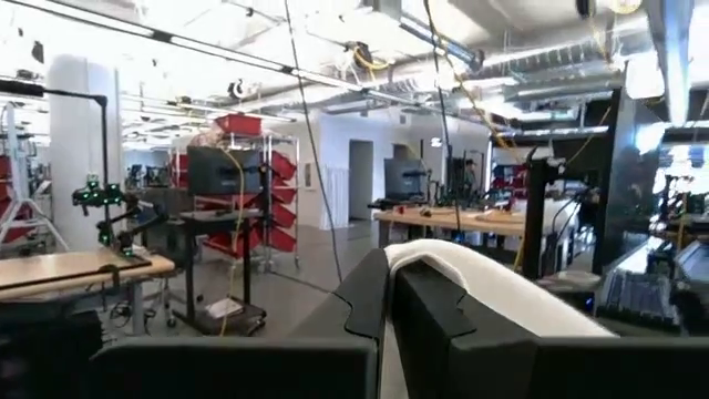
range delta pixel (314, 290) minus pixel (610, 238): 3.07 m
range delta pixel (273, 269) minus pixel (192, 177): 1.94 m
range delta pixel (597, 101) minus pixel (377, 34): 1.07 m
lens-to-pixel (236, 204) distance: 2.96 m
Euclidean pixel (314, 290)–pixel (236, 204): 1.43 m
